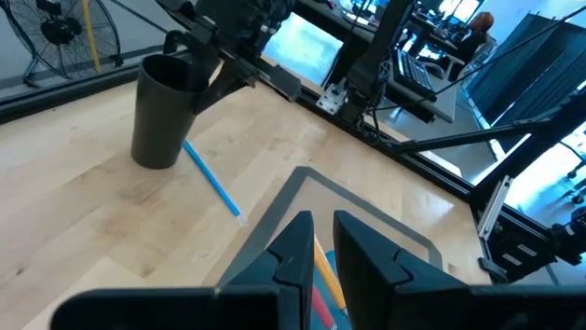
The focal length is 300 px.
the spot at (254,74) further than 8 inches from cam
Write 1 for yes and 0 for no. 1
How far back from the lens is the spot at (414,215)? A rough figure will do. 58 centimetres.
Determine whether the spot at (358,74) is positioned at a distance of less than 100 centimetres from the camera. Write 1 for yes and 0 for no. 1
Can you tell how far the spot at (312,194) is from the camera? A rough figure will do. 50 centimetres.
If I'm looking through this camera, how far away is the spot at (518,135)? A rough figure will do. 62 centimetres.
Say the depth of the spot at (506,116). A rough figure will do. 430 centimetres.
